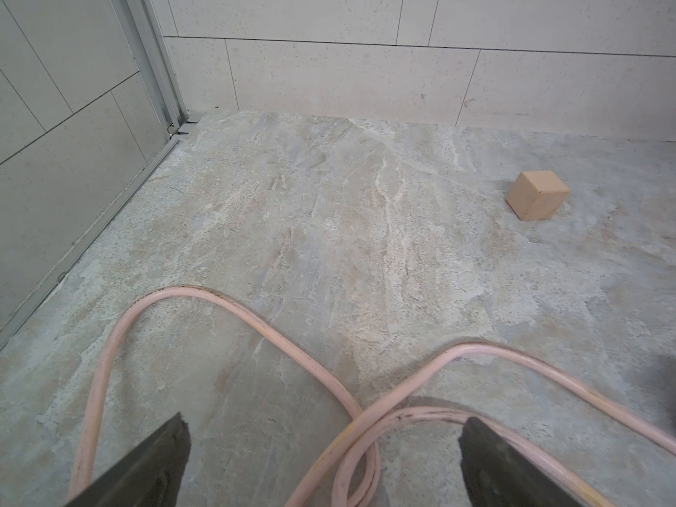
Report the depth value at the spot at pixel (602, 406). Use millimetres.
It's roughly 151 mm from the lens.
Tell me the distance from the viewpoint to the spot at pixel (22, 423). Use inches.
Estimated at 5.3 in.
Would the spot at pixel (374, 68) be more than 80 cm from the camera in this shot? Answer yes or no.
No
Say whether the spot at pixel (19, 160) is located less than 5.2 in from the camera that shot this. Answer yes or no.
No
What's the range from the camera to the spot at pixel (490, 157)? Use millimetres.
Somewhere near 322 mm.
